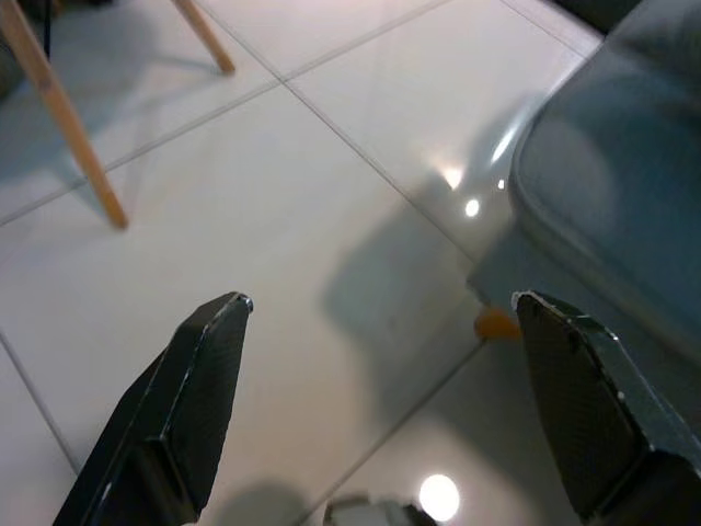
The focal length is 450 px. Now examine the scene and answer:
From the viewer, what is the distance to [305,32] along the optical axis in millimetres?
886

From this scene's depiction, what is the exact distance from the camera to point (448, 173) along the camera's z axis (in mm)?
769

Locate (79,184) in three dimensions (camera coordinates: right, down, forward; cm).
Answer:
(-41.7, -11.7, 68.5)

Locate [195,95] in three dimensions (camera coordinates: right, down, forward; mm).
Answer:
(-276, -291, 790)

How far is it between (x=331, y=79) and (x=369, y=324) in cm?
48.0

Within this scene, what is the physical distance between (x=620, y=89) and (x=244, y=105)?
0.62 m

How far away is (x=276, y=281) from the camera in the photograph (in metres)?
0.64

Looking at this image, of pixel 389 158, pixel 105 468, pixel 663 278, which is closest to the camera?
pixel 105 468

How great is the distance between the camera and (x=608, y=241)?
0.923 ft

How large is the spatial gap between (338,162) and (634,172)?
52.4 cm

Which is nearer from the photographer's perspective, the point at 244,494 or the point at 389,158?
the point at 244,494

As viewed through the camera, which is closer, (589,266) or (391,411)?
(589,266)

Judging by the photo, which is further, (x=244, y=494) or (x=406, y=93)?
(x=406, y=93)

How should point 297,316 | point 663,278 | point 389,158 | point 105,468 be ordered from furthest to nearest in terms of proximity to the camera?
point 389,158
point 297,316
point 663,278
point 105,468

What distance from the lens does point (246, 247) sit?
0.66 metres

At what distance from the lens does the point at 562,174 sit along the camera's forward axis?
299 mm

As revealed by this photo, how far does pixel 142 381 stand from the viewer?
76 mm

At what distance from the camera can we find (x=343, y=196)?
72.8 centimetres

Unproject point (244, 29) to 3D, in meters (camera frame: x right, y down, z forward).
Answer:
(-0.210, -0.452, 0.873)

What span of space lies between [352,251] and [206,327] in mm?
596

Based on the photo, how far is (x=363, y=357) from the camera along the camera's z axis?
60.8cm

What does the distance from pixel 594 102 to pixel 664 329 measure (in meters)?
0.16

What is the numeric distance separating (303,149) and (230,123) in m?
0.14
